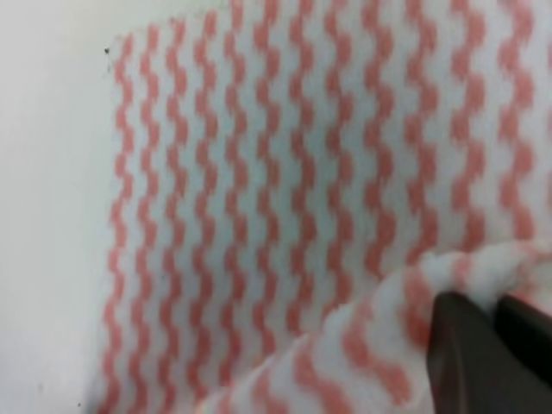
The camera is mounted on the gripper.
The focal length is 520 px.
Q: Tell me if pixel x=50, y=82 is beyond 20 inches from the camera.
A: No
Q: Checking: how far is pixel x=26, y=208 from my camera right now?
A: About 9.8 inches
Q: Between pixel x=38, y=59 and pixel x=16, y=281, what's the distance?
A: About 4.2 inches
Q: Please report the distance between the lens and pixel x=38, y=59.
A: About 10.1 inches
Q: How far off is pixel x=16, y=281 from whoever took this picture?
A: About 9.7 inches
Q: Estimate the distance between the camera and pixel x=59, y=100.
A: About 9.7 inches
Q: How far does pixel x=73, y=364 lie from the point of view of this shot?
A: About 9.0 inches
